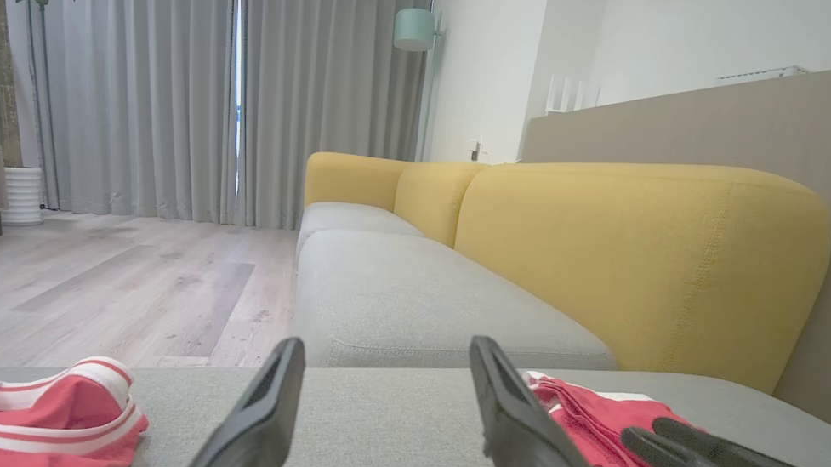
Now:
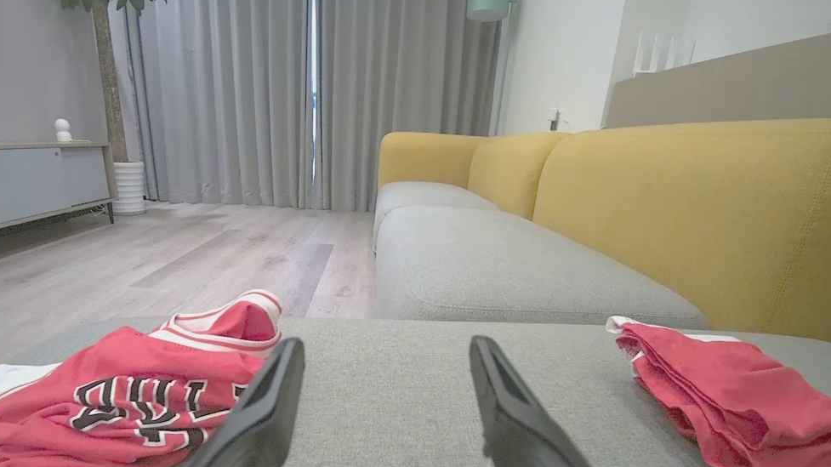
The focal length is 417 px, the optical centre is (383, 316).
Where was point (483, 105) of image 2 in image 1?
[410, 130]
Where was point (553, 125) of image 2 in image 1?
[474, 155]
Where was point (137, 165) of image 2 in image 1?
[34, 171]
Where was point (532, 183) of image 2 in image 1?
[454, 211]
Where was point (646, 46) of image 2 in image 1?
[557, 87]
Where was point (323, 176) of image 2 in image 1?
[247, 192]
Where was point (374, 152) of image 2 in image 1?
[301, 170]
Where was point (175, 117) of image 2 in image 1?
[82, 121]
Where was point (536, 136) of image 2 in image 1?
[458, 165]
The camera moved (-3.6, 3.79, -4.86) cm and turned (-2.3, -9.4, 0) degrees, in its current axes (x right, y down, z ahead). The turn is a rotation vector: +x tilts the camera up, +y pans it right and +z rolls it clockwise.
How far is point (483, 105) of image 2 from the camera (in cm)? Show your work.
Same point in image 1: (410, 130)
Lens distortion: small
With the camera's turn undone = (410, 130) rotated by (2.3, 9.4, 0) degrees = (481, 105)
Disparity in x = 481 − 483 = -2 px, too small to triangulate
Depth ≈ 351.0 cm
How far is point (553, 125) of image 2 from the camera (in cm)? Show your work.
Same point in image 1: (474, 155)
Lens distortion: small
With the camera's turn undone = (474, 155) rotated by (2.3, 9.4, 0) degrees = (551, 126)
Disparity in x = 551 − 553 = -2 px, too small to triangulate
Depth ≈ 227.7 cm
